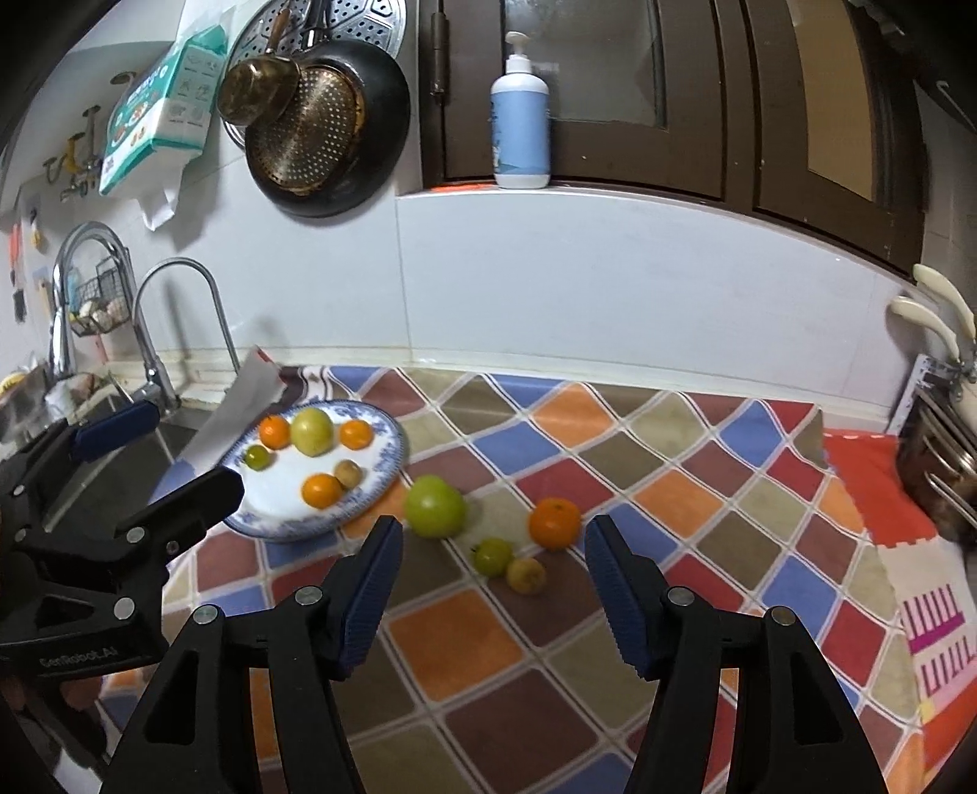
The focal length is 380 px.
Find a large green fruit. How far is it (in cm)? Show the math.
Location: (432, 506)
Edge pixels: (435, 475), (435, 538)
Apparent span = 538 - 475 = 63 px
Real span ≈ 4.9 cm
Distance from the camera = focal length * real span / apparent span = 380 * 4.9 / 63 = 29.6 cm
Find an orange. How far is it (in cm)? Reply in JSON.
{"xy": [554, 519], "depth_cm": 26.9}
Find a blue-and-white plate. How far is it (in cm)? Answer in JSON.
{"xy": [273, 511], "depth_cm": 30.5}
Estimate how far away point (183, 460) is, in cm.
34.8
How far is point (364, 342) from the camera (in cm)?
46.4
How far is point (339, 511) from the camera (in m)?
0.30
